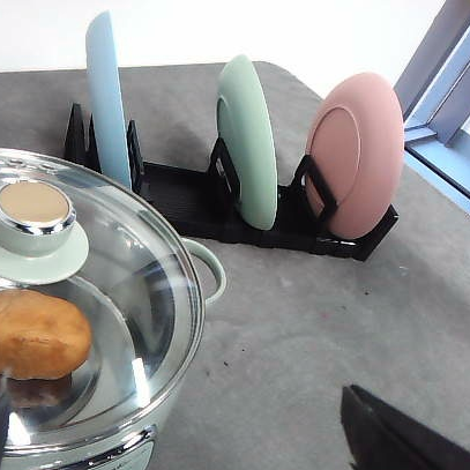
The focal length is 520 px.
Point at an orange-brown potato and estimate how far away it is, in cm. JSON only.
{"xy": [20, 335], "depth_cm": 35.1}
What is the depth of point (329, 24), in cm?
117.1
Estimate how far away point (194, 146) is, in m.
0.783
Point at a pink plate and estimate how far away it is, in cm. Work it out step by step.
Position in the image: (356, 156)
Endpoints: (354, 75), (354, 238)
Apparent span = 238 - 75 = 163 px
Physical span ≈ 19.0 cm
Distance from the camera = focal length · physical span / apparent span = 520 · 19.0 / 163 = 60.6 cm
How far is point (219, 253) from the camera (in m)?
0.631
